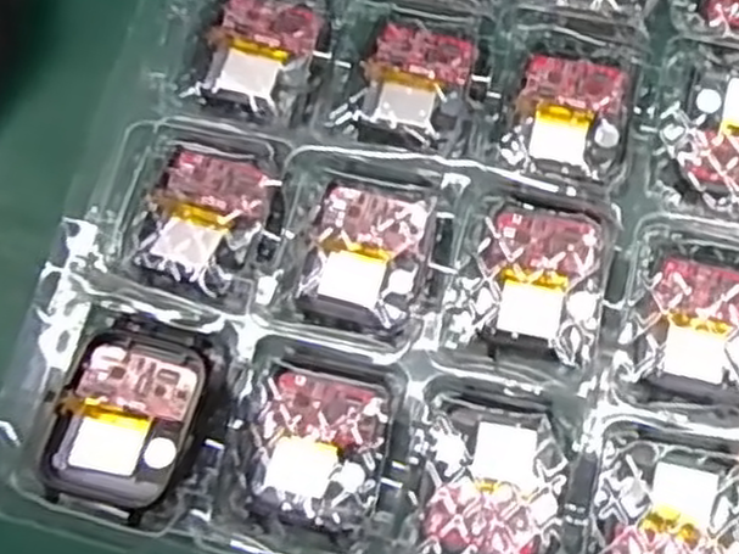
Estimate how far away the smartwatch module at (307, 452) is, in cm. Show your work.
Edges: (329, 372), (301, 527)
Physical size ≈ 4.3 cm
Size in pixels = √((329 - 301)² + (527 - 372)²) = 158 px
Focal length ≈ 910 px
Depth = focal length · physical size / size in pixels = 910 · 4.3 / 158 = 24.8 cm
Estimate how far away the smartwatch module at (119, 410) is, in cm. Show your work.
Edges: (161, 326), (103, 507)
Physical size ≈ 5.1 cm
Size in pixels = √((161 - 103)² + (507 - 326)²) = 190 px
Depth = focal length · physical size / size in pixels = 910 · 5.1 / 190 = 24.4 cm
